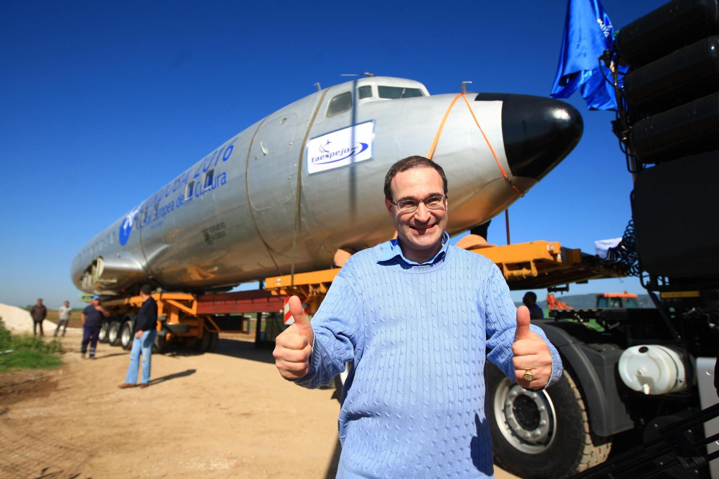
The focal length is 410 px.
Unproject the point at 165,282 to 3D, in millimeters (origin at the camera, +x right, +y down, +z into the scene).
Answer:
(-5084, 1119, 10773)

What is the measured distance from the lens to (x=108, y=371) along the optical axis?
8.91 m

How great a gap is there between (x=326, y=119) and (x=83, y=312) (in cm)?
1063

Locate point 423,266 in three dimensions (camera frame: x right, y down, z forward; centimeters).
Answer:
(24, 10, 157)

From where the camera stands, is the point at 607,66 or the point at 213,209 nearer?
the point at 607,66

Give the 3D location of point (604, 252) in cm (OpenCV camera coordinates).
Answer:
(379, 21, 637)

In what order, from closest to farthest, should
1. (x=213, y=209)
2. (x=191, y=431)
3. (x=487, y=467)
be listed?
(x=487, y=467) → (x=191, y=431) → (x=213, y=209)

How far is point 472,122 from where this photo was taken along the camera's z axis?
455 cm

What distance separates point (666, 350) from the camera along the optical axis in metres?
3.01

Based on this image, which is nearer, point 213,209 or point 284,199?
point 284,199

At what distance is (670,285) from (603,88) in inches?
144

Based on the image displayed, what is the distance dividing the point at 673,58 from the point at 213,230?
267 inches

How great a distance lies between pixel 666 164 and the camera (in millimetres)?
2943

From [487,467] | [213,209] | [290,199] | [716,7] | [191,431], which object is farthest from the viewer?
[213,209]

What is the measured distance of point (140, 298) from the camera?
11.0 meters

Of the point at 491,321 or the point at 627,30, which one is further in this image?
the point at 627,30

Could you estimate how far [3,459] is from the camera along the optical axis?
152 inches

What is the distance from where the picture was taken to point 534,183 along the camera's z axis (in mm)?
4562

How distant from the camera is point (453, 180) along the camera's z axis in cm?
462

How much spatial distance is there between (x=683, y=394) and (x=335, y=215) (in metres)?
3.98

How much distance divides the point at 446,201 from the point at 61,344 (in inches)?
681

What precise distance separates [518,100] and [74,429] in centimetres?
631

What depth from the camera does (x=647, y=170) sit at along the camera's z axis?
3.06 metres
